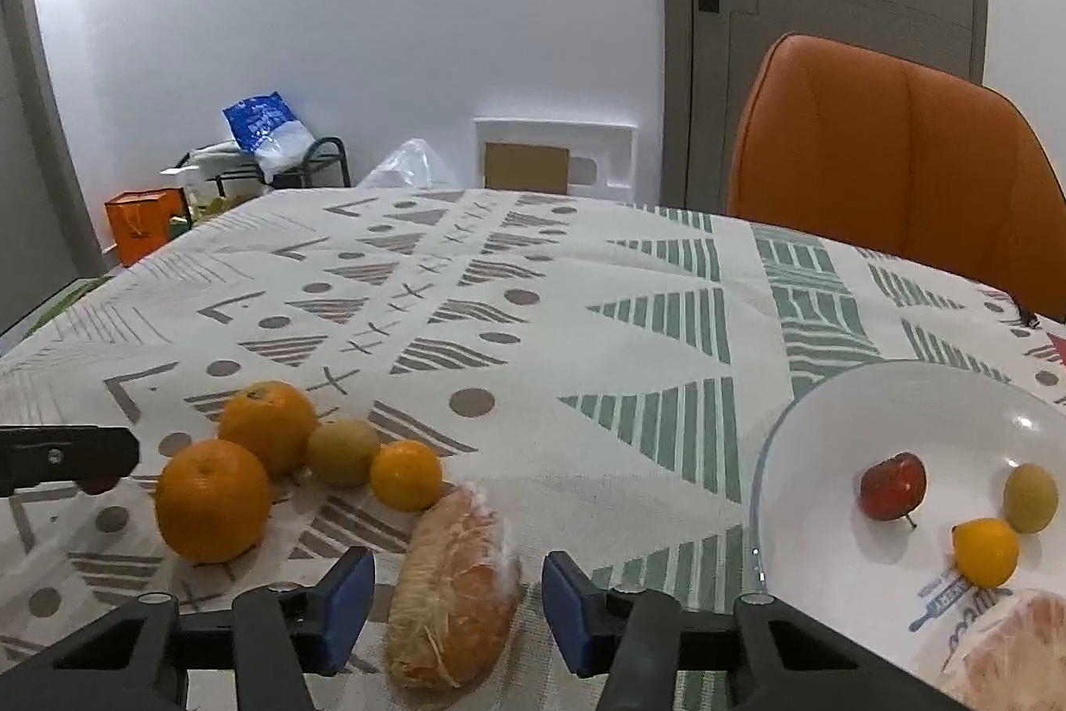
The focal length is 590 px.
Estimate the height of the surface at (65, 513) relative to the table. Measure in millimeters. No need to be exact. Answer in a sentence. It's 0 mm up.
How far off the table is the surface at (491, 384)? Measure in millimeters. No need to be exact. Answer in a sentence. Its height is 0 mm.
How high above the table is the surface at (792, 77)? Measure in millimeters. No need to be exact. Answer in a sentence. Its height is 90 mm.
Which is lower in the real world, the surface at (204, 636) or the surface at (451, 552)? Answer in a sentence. The surface at (451, 552) is lower.
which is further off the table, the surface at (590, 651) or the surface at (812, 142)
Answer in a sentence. It's the surface at (590, 651).
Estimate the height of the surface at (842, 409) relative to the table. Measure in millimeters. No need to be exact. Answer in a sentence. It's 30 mm up.
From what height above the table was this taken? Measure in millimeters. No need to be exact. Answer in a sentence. It's 158 mm up.
